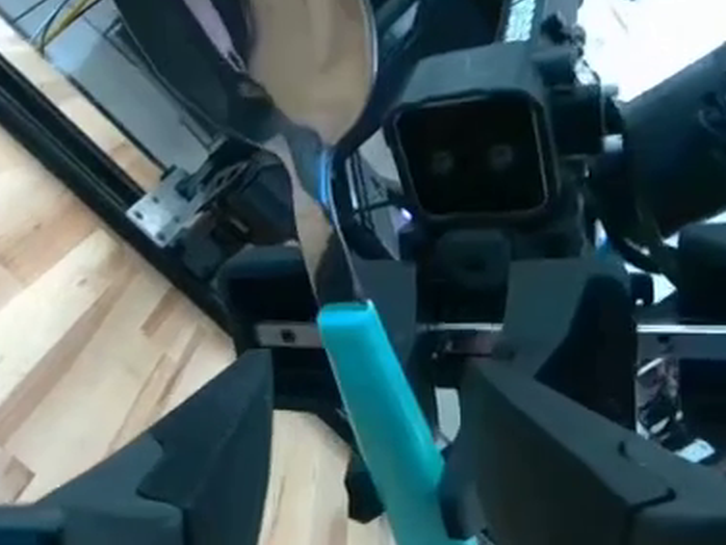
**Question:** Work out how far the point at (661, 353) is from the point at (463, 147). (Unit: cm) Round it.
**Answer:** 8

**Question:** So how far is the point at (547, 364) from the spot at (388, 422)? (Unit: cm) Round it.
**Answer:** 5

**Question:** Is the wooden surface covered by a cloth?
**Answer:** No, the wood is bare.

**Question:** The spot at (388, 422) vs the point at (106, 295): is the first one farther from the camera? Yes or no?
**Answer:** no

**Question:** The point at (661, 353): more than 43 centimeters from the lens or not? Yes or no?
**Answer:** no

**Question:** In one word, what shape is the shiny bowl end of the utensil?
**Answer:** Oval

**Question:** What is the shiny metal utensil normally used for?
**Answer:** Scooping or stirring food

